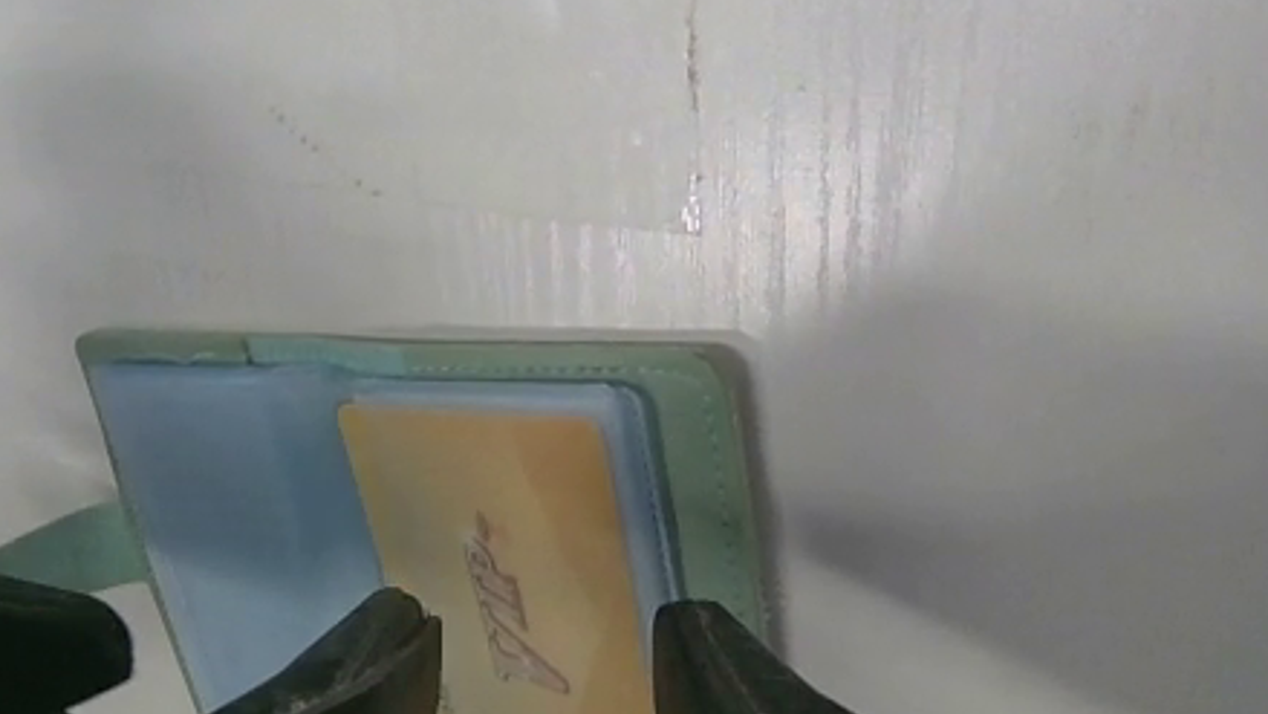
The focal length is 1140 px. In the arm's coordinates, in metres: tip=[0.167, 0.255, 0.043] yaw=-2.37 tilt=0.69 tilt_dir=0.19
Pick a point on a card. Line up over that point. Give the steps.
Card: at (495, 513)
Spot straight below the gripper: (652, 527)
Gap right in the picture ≈ -0.029 m
Gap up in the picture ≈ -0.008 m
Picture right, in the arm's axes = (cos(yaw), sin(yaw)) = (cos(-2.37), sin(-2.37)) = (-0.717, -0.697)
Picture up, in the arm's axes = (-sin(yaw), cos(yaw)) = (0.697, -0.717)
Move = gap right × picture right + gap up × picture up = -0.029 × (-0.717, -0.697) + (-0.008) × (0.697, -0.717) = (0.015, 0.026) m
New position = tip + move = (0.167, 0.255) + (0.015, 0.026) = (0.182, 0.281) m
Length of the move = √(0.015² + 0.026²) = 0.030 m
Already lined up (within 0.02 m)? 0.030 ≥ 0.02, so no
